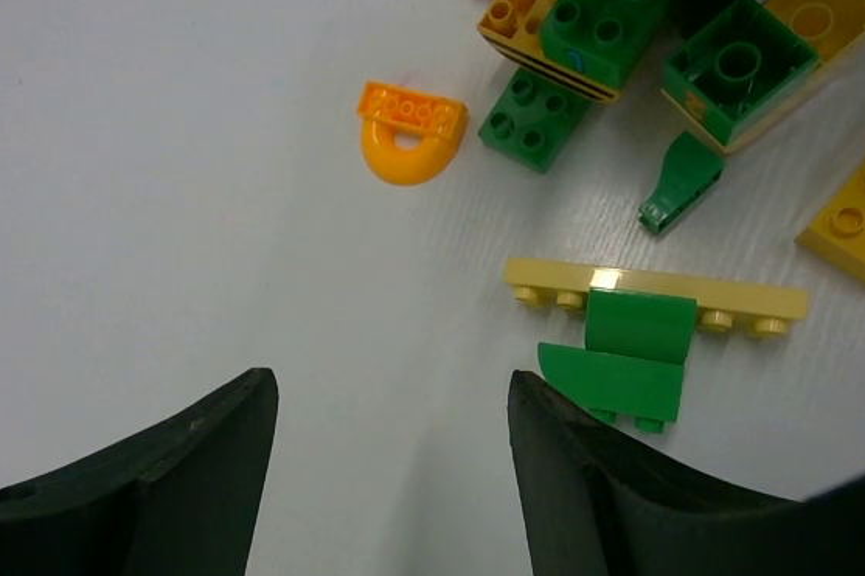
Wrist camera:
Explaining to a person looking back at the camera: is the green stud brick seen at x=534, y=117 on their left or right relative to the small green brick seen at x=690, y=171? right
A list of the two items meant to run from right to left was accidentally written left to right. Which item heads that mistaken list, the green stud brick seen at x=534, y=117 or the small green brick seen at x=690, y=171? the green stud brick
